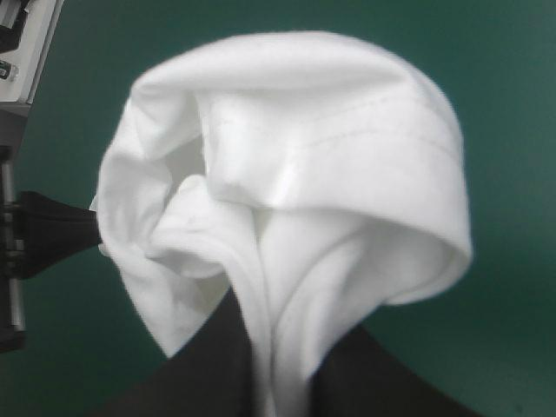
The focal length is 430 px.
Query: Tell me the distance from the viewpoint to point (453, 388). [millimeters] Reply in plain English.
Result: Point (453, 388) sits 274 millimeters from the camera.
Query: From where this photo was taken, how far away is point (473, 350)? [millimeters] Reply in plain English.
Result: From where the picture was taken, point (473, 350) is about 273 millimeters away.
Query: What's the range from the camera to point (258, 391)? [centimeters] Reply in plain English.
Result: From the lens, point (258, 391) is about 9.1 centimeters away.
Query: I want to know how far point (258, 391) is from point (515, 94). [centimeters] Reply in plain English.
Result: The segment joining point (258, 391) and point (515, 94) has a length of 27.7 centimeters.
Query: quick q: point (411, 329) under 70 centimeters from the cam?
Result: Yes.
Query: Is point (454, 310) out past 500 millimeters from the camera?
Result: No.
